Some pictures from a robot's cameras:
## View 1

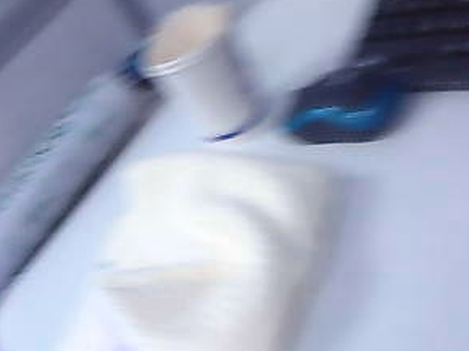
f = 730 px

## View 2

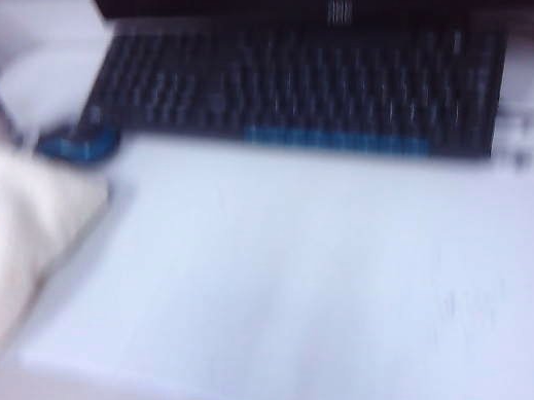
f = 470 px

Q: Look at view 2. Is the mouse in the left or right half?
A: Left.
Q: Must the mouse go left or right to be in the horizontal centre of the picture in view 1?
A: Left.
